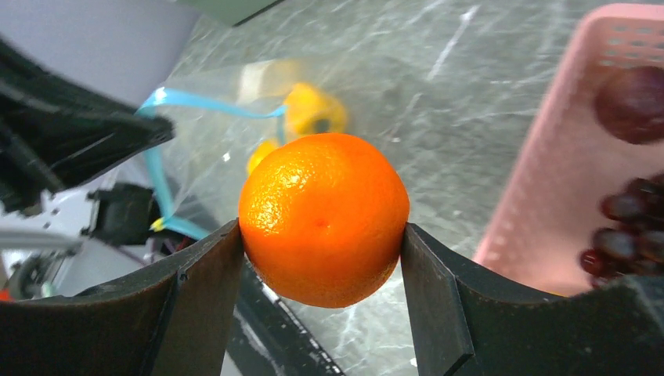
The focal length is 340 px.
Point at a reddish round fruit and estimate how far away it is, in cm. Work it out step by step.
Position in the image: (634, 103)
Opposite edges: (628, 70), (628, 142)
Apparent size = 142 − 70 = 72 px
Real size ≈ 5.6 cm
Depth = focal length × real size / apparent size = 340 × 5.6 / 72 = 26.4 cm
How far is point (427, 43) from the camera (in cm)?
40.6
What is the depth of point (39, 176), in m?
0.209
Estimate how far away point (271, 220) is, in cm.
12.5
